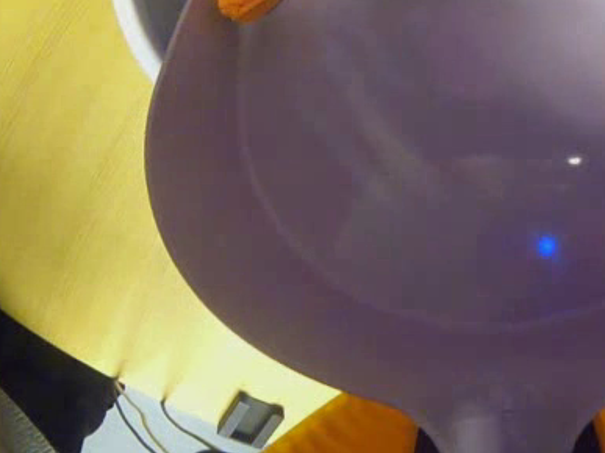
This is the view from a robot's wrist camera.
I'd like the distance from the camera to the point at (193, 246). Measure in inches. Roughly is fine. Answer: It's about 6 inches away.
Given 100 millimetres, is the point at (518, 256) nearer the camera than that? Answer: no
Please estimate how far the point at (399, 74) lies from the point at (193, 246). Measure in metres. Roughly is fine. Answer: Around 0.10 metres, point to point.
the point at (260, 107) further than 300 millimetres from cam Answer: no
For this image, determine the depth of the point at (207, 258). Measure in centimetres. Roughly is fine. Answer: Somewhere near 15 centimetres.
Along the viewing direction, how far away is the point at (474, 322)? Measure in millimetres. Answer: Maybe 150 millimetres.
